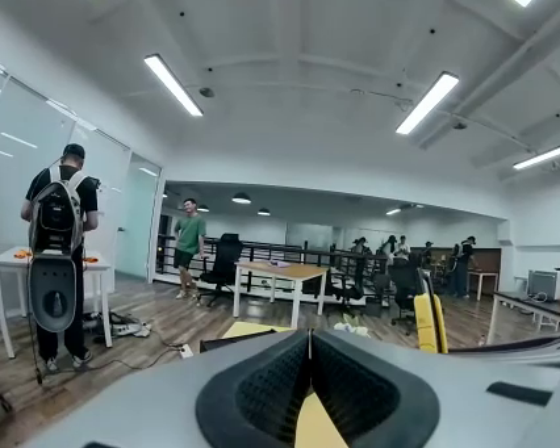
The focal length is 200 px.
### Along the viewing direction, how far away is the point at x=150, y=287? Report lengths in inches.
132.0 in.

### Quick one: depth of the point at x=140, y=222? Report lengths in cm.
I'd estimate 366.3 cm.

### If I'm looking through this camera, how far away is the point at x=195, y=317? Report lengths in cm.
Maybe 236.9 cm.

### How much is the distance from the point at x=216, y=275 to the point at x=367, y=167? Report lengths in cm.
My estimate is 335.6 cm.

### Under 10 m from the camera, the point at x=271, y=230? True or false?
true

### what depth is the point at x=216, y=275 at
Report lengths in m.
About 3.088 m.

